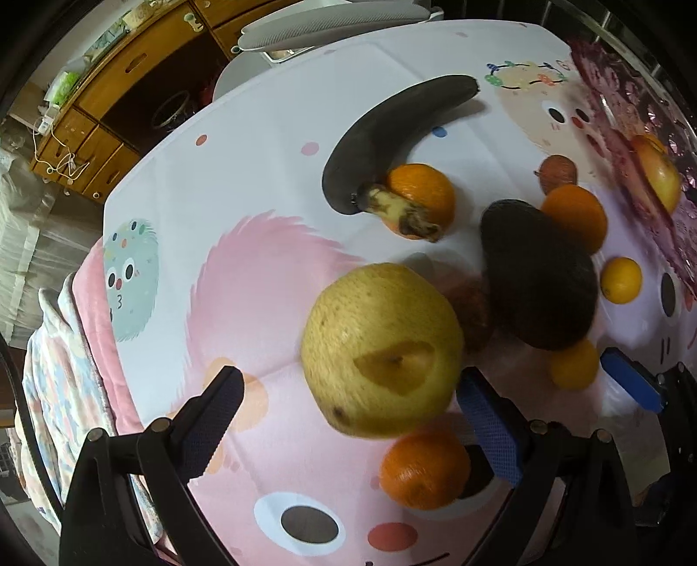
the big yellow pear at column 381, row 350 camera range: 9 cm
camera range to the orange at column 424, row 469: 10 cm
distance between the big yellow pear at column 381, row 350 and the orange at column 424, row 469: 7 cm
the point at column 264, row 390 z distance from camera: 15 cm
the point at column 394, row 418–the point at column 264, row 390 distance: 9 cm
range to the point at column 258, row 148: 17 cm
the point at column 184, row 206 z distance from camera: 18 cm
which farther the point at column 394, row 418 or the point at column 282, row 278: the point at column 282, row 278
